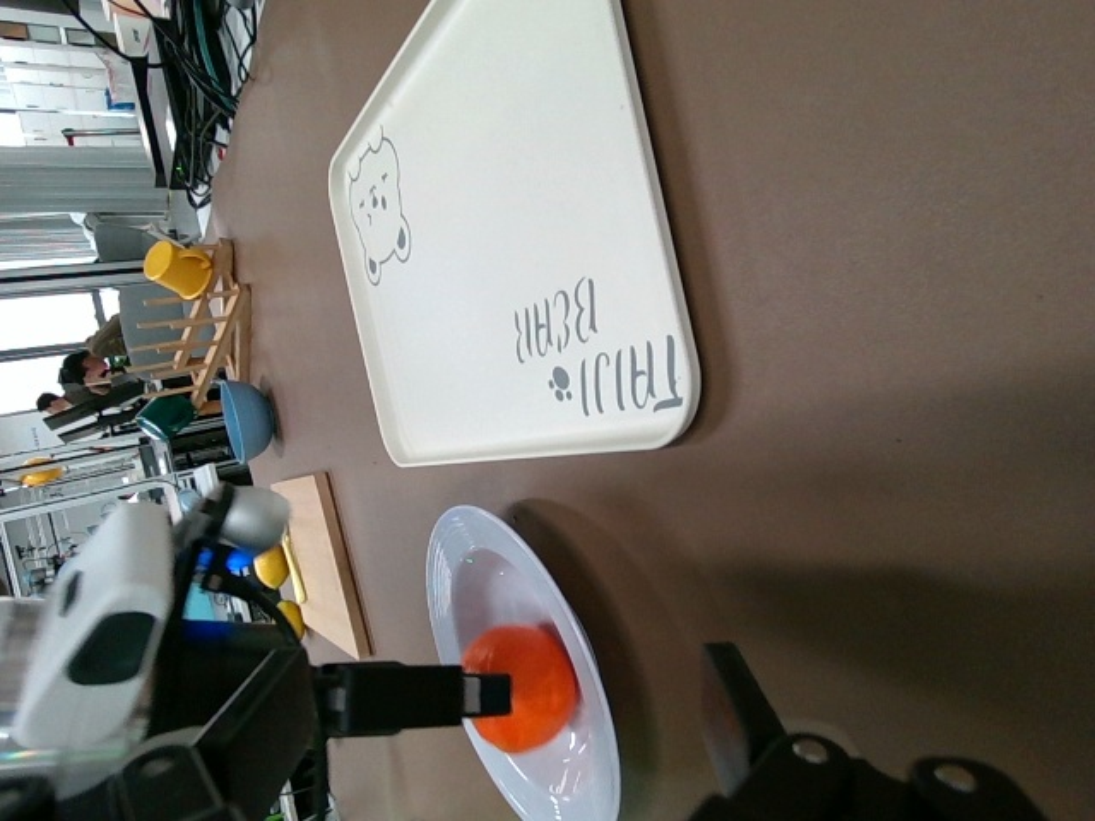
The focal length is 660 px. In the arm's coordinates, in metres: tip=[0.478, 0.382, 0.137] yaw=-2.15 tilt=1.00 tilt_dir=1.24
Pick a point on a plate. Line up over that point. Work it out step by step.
Plate: at (497, 590)
Going straight down, the gripper lands at: (838, 510)
Offset right in the picture ≈ -0.225 m
Offset up in the picture ≈ -0.149 m
Picture right, in the arm's axes = (cos(yaw), sin(yaw)) = (cos(-2.15), sin(-2.15)) = (-0.547, -0.837)
Picture up, in the arm's axes = (-sin(yaw), cos(yaw)) = (0.837, -0.547)
Move = offset right × picture right + offset up × picture up = -0.225 × (-0.547, -0.837) + (-0.149) × (0.837, -0.547) = (-0.002, 0.270) m
Goal = tip + move = (0.478, 0.382) + (-0.002, 0.270) = (0.476, 0.652) m
Length of the move = √((-0.002)² + 0.270²) = 0.270 m
Lined up already (within 0.02 m)? 0.270 ≥ 0.02, so no
